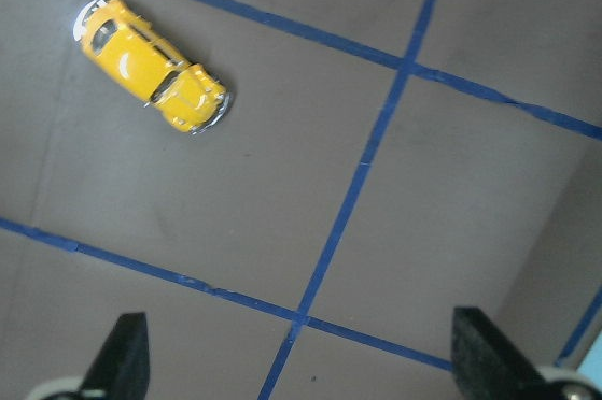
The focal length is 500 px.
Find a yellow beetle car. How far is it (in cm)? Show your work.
Position in the image: (117, 39)
Endpoints: (81, 9), (216, 121)
Size in pixels = sqrt((216 - 81)^2 + (121 - 9)^2) = 175 px
True size ≈ 13.5 cm
Distance = focal length * true size / size in pixels = 500 * 13.5 / 175 = 38.6 cm
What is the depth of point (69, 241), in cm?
43.9
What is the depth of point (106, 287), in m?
0.451
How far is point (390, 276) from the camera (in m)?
0.436
